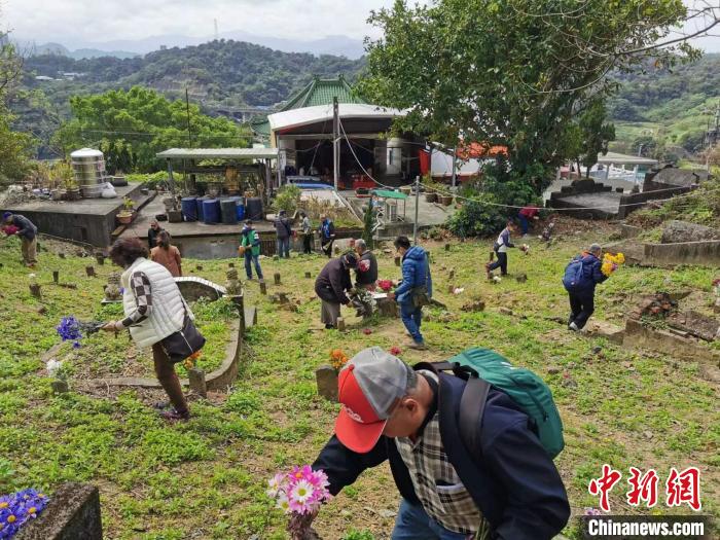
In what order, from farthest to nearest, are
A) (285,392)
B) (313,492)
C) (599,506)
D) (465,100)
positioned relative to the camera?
(465,100)
(285,392)
(599,506)
(313,492)

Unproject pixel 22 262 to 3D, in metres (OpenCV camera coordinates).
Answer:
(-8.22, -0.18, 12.47)

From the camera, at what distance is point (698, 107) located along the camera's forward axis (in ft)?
261

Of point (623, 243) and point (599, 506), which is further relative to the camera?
point (623, 243)

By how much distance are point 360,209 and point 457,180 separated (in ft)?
33.4

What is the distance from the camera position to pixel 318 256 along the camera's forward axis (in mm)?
16500

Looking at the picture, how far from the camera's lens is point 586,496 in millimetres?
4430

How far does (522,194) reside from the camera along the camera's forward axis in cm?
1836

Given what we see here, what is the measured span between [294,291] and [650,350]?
7515 millimetres

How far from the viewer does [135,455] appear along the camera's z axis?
4.35 m

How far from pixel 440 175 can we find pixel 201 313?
2622cm

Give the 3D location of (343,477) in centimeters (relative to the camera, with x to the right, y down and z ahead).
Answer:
(-8, 102, 251)

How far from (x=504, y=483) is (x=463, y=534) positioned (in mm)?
613

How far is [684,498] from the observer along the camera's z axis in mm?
4227

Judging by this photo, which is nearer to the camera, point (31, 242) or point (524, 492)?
point (524, 492)

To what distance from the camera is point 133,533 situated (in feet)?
11.6

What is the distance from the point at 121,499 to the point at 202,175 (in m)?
22.6

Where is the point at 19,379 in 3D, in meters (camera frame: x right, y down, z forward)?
(-3.70, 1.18, 5.56)

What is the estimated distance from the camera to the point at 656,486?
4504 mm

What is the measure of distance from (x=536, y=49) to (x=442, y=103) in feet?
11.2

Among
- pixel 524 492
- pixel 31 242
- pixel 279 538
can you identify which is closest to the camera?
pixel 524 492

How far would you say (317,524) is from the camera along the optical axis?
3.84 meters
